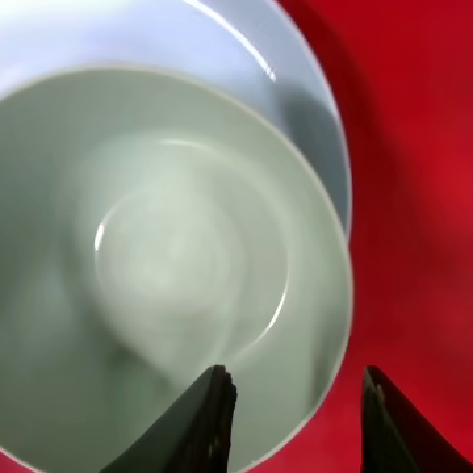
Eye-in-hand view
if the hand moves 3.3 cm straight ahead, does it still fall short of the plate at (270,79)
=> yes
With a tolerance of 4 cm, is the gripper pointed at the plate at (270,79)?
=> no
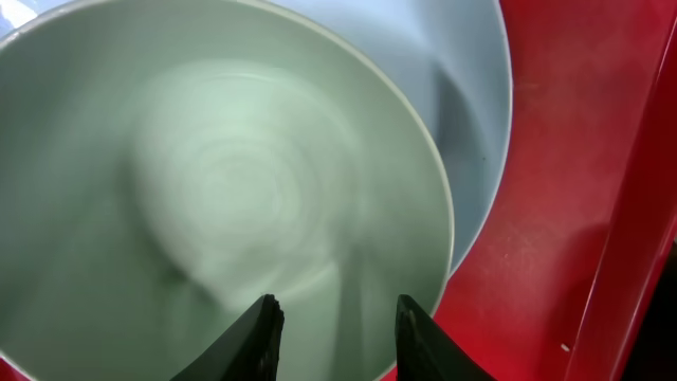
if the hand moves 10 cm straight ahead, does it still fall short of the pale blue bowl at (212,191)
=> no
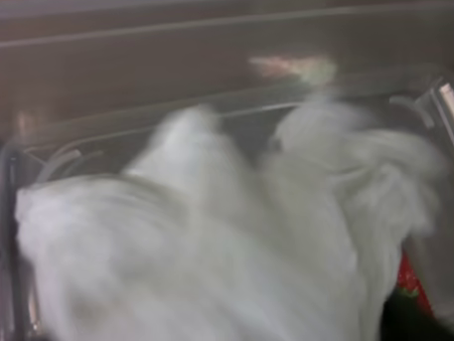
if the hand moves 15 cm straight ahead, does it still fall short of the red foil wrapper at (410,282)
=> no
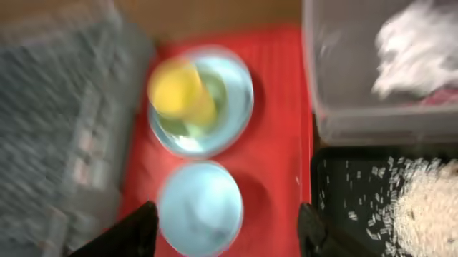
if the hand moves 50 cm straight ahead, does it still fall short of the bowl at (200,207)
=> no
